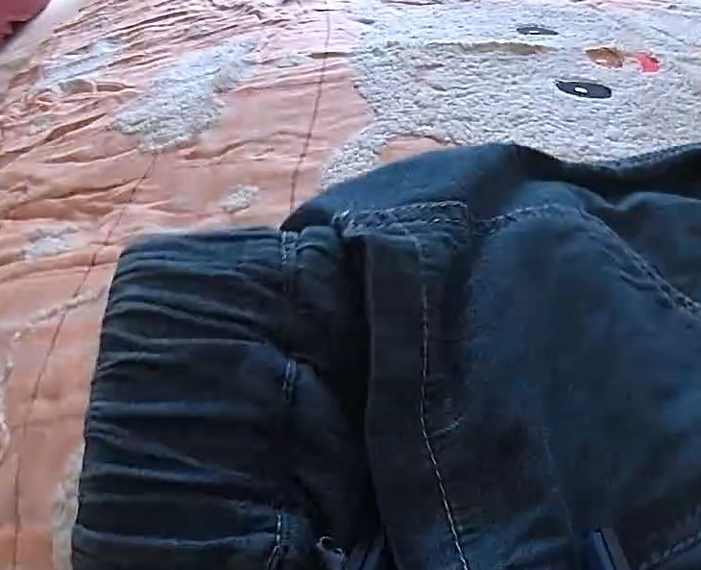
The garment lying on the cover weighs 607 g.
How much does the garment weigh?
607 g
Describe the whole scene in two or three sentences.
A dark blue-grey garment with a gathered elastic waistband and visible stitching lies on a wrinkled peach-orange cover. The cover has textured whitish patches, and near the top is a pale animal-like face with dark eyes.
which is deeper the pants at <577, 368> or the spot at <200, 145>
The spot at <200, 145>.
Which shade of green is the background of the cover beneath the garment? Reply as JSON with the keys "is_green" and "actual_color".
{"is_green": false, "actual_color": "peach-orange"}
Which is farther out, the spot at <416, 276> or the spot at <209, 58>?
The spot at <209, 58>.
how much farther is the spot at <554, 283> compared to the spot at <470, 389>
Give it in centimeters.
Approx. 2.1 cm.
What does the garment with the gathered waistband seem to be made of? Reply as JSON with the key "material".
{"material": "woven fabric, similar to denim"}
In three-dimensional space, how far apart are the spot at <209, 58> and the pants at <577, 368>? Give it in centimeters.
Approx. 36.6 cm.
